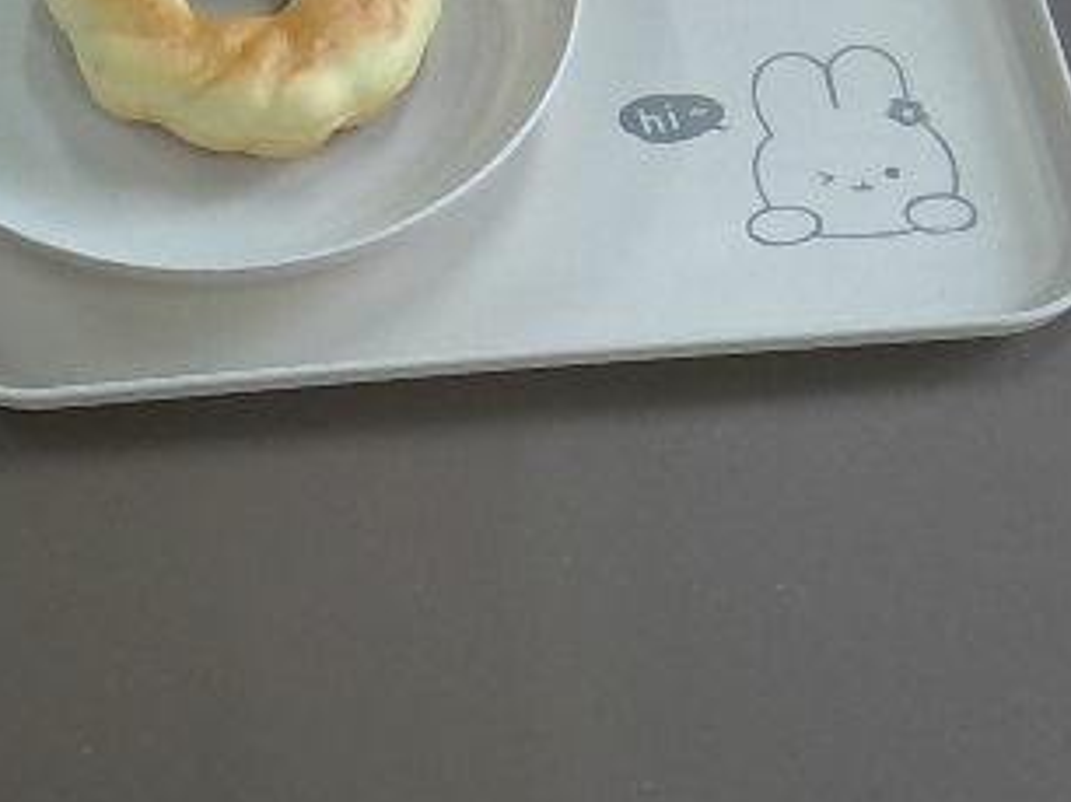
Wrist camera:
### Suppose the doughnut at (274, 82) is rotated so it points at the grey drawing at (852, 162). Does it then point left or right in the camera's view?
right

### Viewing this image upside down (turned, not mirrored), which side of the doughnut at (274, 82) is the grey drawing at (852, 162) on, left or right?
left

